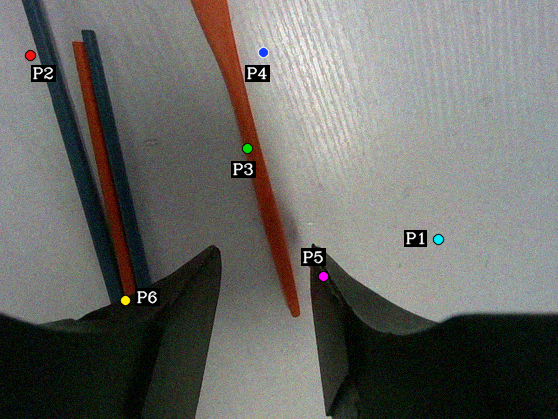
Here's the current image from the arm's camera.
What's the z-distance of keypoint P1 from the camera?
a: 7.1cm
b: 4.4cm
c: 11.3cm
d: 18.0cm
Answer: d: 18.0cm
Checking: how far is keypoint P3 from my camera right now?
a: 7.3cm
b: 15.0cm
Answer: b: 15.0cm
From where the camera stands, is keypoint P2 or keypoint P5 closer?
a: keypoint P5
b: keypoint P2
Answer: a: keypoint P5
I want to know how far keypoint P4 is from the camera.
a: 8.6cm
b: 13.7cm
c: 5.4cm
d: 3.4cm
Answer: b: 13.7cm
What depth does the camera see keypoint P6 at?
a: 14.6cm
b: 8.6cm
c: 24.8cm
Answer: b: 8.6cm
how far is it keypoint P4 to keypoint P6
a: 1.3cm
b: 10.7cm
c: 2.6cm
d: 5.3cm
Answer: b: 10.7cm
